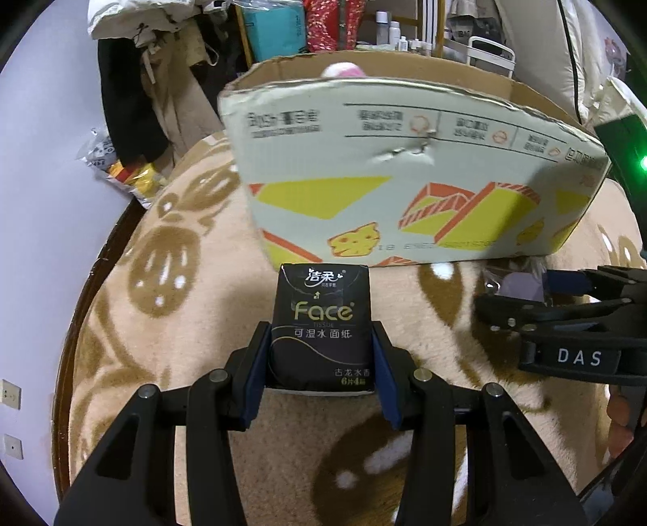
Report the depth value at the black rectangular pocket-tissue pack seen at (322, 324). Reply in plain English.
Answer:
Roughly 0.108 m.
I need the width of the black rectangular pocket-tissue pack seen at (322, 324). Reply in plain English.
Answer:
Around 0.044 m across.
